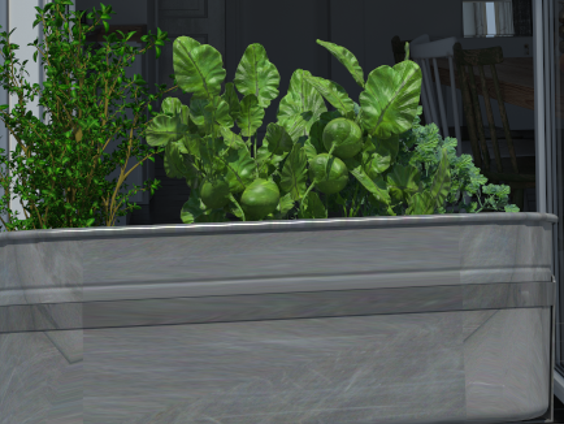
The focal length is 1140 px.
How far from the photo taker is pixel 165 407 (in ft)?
2.93

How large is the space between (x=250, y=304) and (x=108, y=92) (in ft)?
0.71

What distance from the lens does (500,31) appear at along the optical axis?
26.1 feet

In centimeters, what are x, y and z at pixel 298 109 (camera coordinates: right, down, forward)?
(1, -9, 102)

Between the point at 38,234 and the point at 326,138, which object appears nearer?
the point at 38,234

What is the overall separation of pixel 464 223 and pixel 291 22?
7.09 metres

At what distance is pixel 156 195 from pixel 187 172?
16.4 ft

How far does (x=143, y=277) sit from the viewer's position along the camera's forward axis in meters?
0.89

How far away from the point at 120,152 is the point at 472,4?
7.24 m

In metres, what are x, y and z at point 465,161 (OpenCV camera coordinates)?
(0.16, -0.04, 0.99)

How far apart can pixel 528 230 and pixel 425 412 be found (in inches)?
6.3

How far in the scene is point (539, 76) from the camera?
8.83ft

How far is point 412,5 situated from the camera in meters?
7.93

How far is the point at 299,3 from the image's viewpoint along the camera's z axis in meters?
7.85

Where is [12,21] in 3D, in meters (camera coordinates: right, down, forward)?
(-0.47, -0.33, 2.00)

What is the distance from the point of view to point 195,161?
38.8 inches

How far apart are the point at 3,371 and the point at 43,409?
0.04 meters

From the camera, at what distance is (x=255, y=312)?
2.93 ft

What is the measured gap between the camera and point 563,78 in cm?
1127

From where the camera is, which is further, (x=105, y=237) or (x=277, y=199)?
(x=277, y=199)
